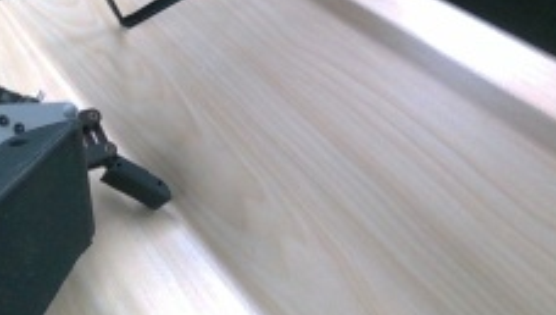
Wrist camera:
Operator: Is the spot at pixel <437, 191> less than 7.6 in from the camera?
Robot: nope
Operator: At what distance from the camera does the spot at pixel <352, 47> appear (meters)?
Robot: approximately 0.404 m
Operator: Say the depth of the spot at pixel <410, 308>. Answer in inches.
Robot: approximately 11.1 in
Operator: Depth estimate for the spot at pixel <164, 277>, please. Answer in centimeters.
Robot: approximately 31.2 cm
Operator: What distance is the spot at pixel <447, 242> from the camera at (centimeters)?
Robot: approximately 30.1 cm
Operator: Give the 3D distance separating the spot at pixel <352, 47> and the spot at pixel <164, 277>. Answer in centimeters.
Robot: approximately 21.6 cm
